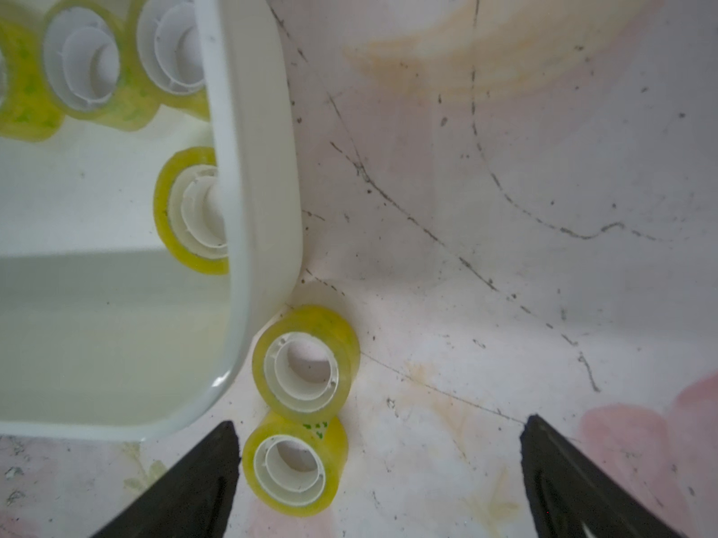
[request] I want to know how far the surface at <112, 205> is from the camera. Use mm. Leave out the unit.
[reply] 158
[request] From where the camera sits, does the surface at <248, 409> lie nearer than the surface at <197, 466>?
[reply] No
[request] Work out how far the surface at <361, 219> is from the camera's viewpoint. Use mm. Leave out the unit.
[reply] 135
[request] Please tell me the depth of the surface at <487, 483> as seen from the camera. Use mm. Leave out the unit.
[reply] 145
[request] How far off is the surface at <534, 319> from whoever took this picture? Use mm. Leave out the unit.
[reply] 126
